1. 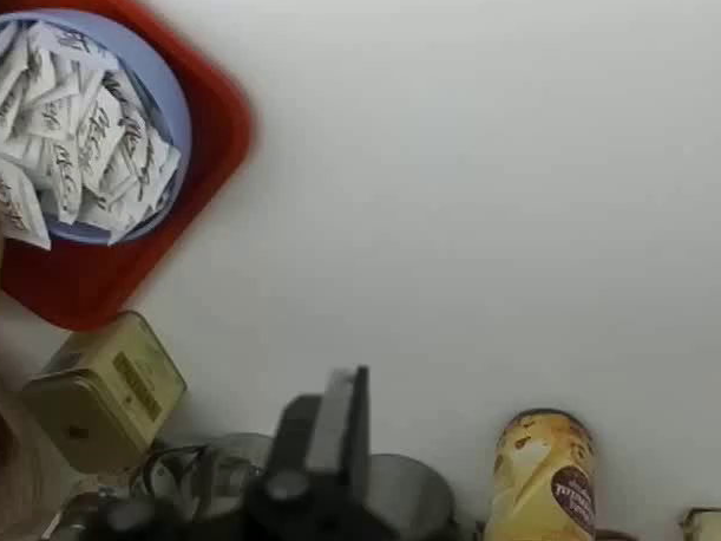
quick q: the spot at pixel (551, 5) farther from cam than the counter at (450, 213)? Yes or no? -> No.
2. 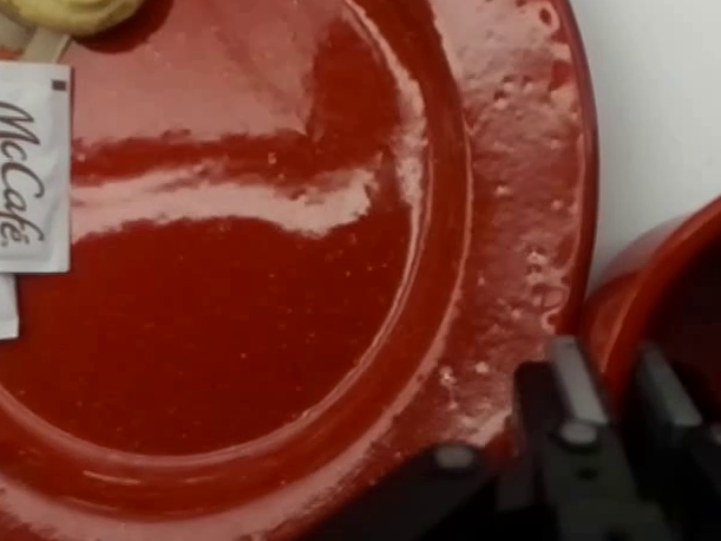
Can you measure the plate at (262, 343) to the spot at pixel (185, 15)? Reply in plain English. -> Estimated: 10 cm.
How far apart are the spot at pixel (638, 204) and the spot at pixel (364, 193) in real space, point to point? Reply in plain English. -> Roughly 8 cm.
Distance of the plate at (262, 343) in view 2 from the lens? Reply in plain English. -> The camera is 26 cm from the plate at (262, 343) in view 2.
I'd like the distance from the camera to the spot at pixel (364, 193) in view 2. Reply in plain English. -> About 25 cm from the camera.
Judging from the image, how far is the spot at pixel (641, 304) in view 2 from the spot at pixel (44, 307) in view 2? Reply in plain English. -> Best guess: 19 cm.
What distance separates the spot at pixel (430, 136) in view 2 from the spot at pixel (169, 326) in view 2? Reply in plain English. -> Around 10 cm.
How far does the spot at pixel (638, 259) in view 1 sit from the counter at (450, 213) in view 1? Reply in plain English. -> Straight line: 13 cm.
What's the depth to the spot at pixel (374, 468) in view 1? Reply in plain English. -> I'd estimate 74 cm.
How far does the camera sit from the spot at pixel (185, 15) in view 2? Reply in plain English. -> The depth is 26 cm.
